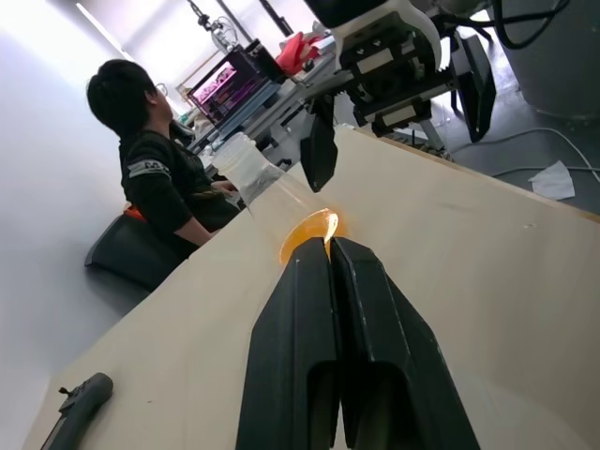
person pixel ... x=155, y=169
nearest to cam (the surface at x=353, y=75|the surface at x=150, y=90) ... surface at x=353, y=75
